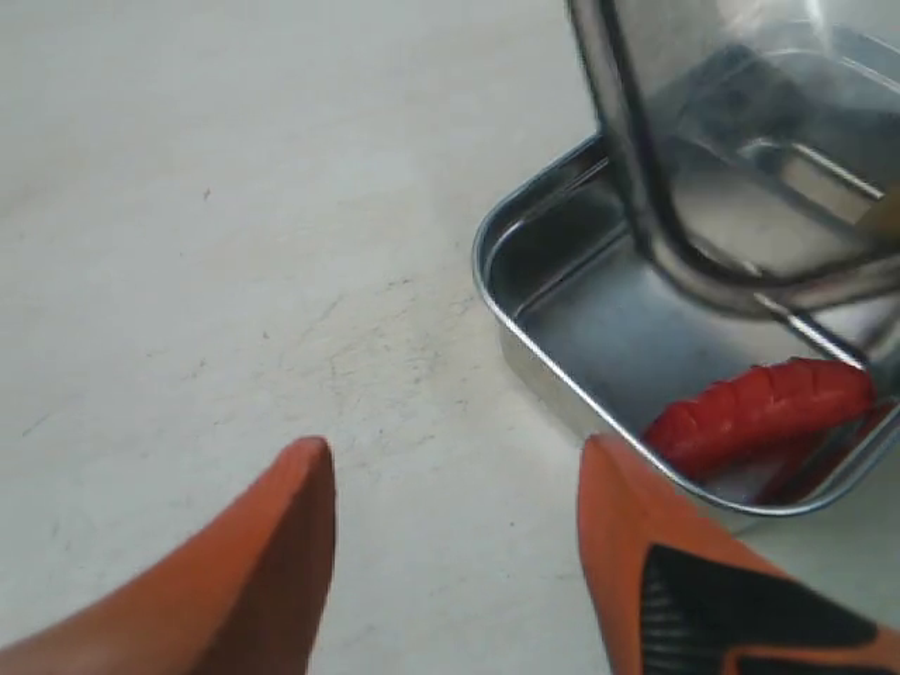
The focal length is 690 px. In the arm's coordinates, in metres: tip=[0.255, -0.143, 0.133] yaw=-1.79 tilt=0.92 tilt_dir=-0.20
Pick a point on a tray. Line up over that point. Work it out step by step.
Tray: pixel (492, 253)
Where the gripper would land: (460, 621)
Error right in the picture ≈ 0.014 m
Error up in the picture ≈ 0.124 m
Picture right, in the arm's axes = (cos(yaw), sin(yaw)) = (cos(-1.79), sin(-1.79)) = (-0.217, -0.976)
Picture up, in the arm's axes = (-sin(yaw), cos(yaw)) = (0.976, -0.217)
Move = error right · picture right + error up · picture up = 0.014 · (-0.217, -0.976) + 0.124 · (0.976, -0.217) = (0.118, -0.041) m
Goal = tip + move = (0.255, -0.143) + (0.118, -0.041) = (0.373, -0.184) m
Length of the move = √(0.118² + (-0.041)²) = 0.125 m
Lined up to begin with (within 0.02 m)? 0.125 ≥ 0.02, so no
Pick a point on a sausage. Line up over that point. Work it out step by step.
Sausage: pixel (760, 411)
Where the gripper would land: (460, 621)
Error right in the picture ≈ 0.108 m
Error up in the picture ≈ 0.064 m
Picture right, in the arm's axes = (cos(yaw), sin(yaw)) = (cos(-1.79), sin(-1.79)) = (-0.217, -0.976)
Picture up, in the arm's axes = (-sin(yaw), cos(yaw)) = (0.976, -0.217)
Move = error right · picture right + error up · picture up = 0.108 · (-0.217, -0.976) + 0.064 · (0.976, -0.217) = (0.039, -0.119) m
Goal = tip + move = (0.255, -0.143) + (0.039, -0.119) = (0.294, -0.262) m
Length of the move = √(0.039² + (-0.119)²) = 0.125 m
Lined up to begin with (within 0.02 m)? 0.125 ≥ 0.02, so no
